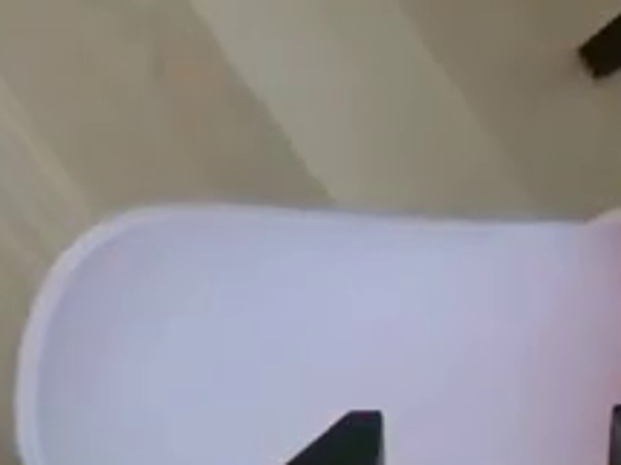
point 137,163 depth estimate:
242mm.
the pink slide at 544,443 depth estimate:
227mm.
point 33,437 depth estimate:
201mm.
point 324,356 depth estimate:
224mm.
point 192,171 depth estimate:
244mm.
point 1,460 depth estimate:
222mm.
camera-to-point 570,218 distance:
257mm.
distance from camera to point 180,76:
249mm.
